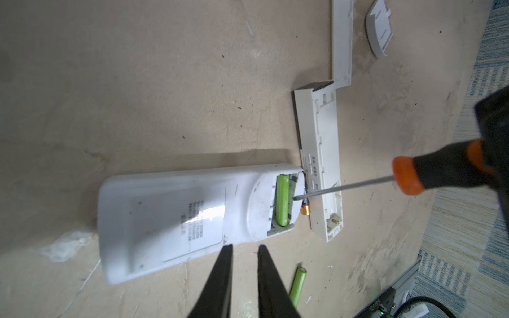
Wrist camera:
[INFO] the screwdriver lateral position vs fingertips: 8.8 cm right
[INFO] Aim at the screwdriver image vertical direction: up
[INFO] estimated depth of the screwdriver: 7.4 cm
